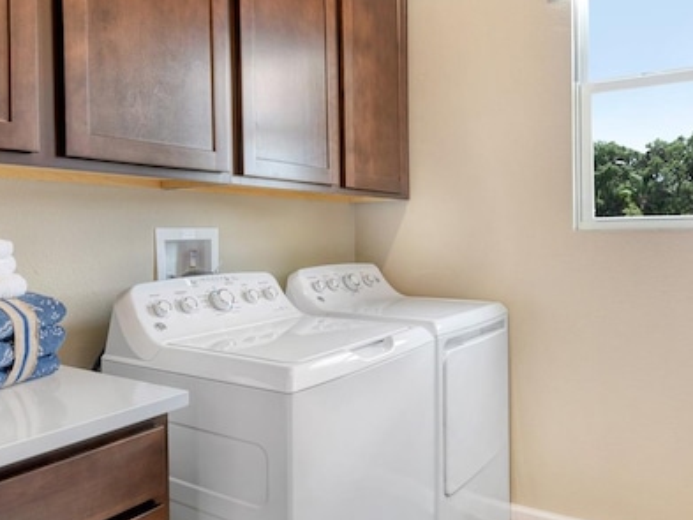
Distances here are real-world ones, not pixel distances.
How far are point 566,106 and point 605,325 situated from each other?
865 mm

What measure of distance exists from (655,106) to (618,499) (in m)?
1.50

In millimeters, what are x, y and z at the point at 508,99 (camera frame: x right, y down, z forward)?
(676, -667, 2260)

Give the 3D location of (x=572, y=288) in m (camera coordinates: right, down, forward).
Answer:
(0.89, 0.11, 2.16)

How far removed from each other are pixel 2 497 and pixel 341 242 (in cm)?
189

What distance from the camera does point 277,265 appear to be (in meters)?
2.31

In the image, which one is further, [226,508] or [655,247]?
[655,247]

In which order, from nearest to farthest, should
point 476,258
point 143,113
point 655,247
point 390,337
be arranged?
point 143,113
point 390,337
point 655,247
point 476,258

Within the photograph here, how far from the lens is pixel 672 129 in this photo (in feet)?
6.53

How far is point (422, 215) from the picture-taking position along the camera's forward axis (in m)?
2.50

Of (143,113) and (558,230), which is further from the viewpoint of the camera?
(558,230)

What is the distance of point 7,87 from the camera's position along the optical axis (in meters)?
1.11

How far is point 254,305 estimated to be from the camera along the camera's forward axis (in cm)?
185

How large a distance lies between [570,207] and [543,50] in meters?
0.64

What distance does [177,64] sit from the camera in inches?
56.5

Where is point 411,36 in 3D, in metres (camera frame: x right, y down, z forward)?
(0.30, -1.02, 2.49)

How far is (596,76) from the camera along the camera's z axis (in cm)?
213

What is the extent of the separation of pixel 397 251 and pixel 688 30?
1443 mm

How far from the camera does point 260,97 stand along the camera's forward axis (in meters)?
1.67

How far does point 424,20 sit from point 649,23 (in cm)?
93

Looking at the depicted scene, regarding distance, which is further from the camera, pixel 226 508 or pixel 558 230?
pixel 558 230

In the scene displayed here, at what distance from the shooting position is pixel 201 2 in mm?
1491

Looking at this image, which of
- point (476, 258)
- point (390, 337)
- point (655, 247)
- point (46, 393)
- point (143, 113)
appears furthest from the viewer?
point (476, 258)
